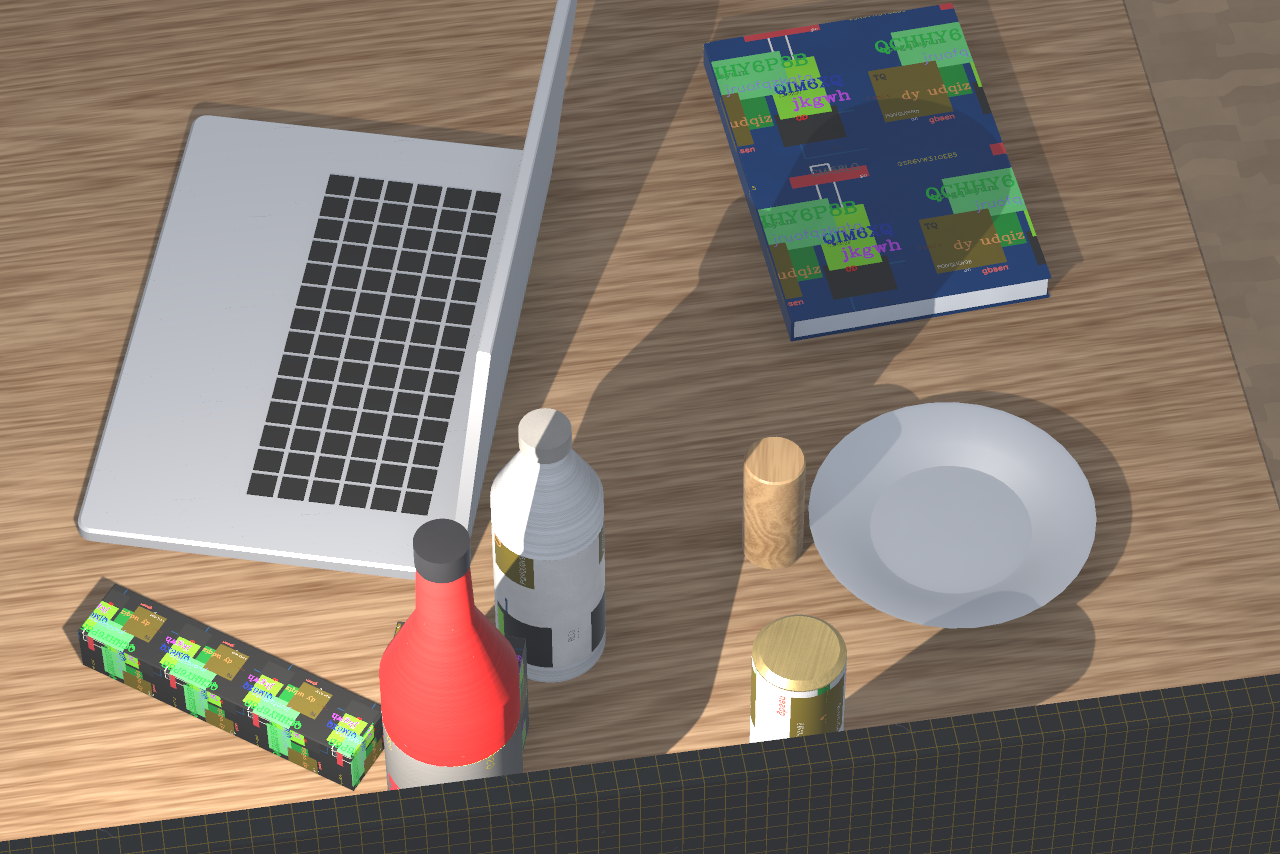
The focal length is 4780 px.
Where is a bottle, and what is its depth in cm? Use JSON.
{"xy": [448, 676], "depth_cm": 255.0}
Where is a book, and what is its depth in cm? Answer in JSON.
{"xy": [874, 172], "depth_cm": 304.3}
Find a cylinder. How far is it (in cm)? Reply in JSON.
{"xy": [773, 502], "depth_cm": 281.5}
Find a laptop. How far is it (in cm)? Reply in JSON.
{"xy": [323, 340], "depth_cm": 296.4}
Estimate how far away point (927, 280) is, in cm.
298.5
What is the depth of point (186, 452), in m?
2.909
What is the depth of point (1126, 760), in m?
2.345
